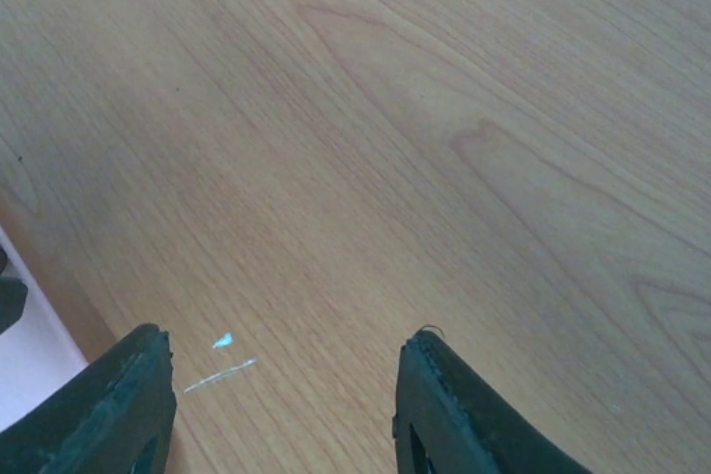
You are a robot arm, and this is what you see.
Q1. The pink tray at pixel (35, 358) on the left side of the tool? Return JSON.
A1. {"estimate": true}

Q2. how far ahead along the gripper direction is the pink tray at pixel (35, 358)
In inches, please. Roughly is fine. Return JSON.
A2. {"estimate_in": 4}

